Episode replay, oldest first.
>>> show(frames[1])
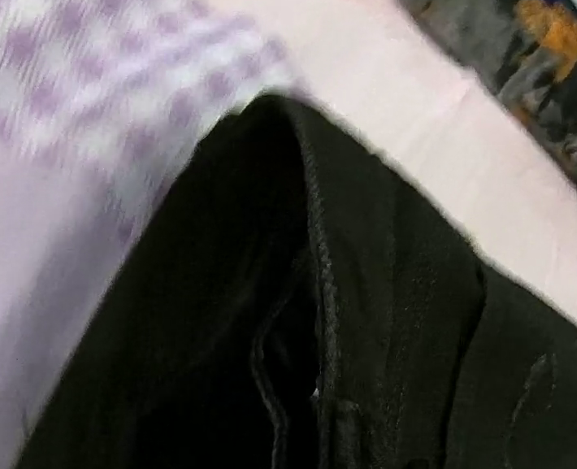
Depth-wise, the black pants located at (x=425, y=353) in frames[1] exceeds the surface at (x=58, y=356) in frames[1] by 0.072 m.
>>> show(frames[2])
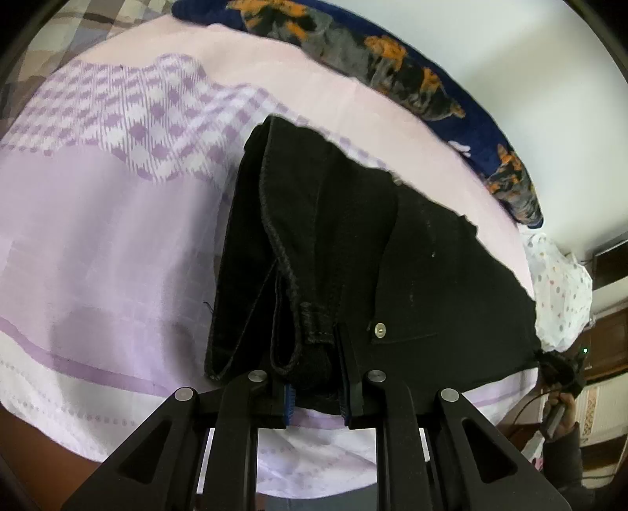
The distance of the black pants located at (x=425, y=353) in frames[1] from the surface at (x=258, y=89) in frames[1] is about 0.133 m.
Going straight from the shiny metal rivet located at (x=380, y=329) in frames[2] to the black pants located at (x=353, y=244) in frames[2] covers 0.058 m.
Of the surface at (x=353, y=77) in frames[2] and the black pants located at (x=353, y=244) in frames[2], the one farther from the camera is the surface at (x=353, y=77) in frames[2].
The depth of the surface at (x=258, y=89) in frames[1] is 0.214 m.
